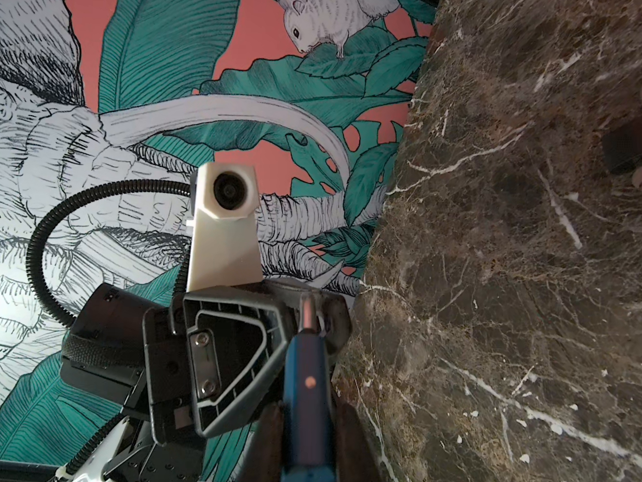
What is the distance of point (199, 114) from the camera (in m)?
0.56

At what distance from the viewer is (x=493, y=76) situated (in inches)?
15.66

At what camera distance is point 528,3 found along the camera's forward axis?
0.37 m

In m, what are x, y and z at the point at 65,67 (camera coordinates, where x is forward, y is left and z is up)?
(0.498, 0.413, 0.262)

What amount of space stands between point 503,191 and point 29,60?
697 mm

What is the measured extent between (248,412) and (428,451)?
0.962ft

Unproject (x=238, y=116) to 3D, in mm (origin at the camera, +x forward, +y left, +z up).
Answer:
(575, 150, 209)

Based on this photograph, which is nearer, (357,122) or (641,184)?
(641,184)

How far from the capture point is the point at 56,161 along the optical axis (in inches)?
20.15

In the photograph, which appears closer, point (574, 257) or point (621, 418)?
point (621, 418)

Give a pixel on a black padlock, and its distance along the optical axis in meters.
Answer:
(636,149), 0.228 meters

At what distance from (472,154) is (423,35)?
37.2 centimetres

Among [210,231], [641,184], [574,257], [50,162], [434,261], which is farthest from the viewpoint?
[50,162]

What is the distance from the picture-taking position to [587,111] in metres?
0.28

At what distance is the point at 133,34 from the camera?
518 millimetres

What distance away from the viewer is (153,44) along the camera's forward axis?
20.74 inches

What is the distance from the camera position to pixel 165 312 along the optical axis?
17.0 cm

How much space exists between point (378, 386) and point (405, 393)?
2.61 inches
